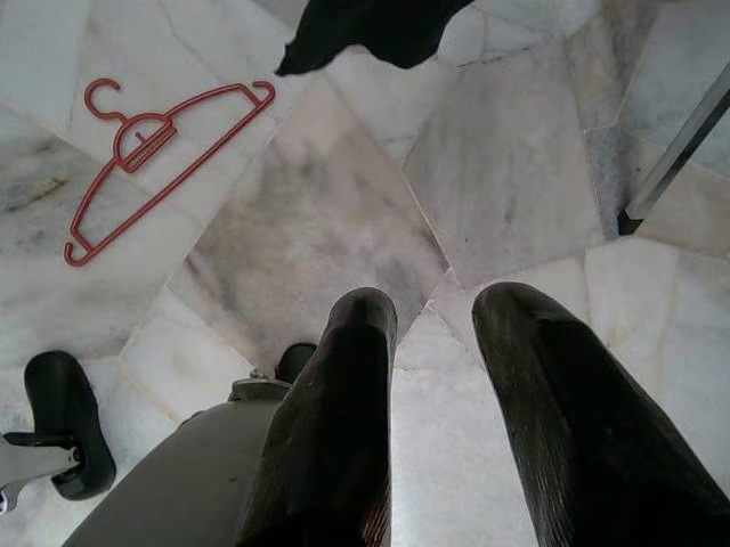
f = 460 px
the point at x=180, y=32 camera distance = 65.6 centimetres
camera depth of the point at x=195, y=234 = 63.9 centimetres
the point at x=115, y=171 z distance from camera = 63.6 centimetres
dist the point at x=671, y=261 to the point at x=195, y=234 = 70.1 centimetres
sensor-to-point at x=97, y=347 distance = 61.9 centimetres
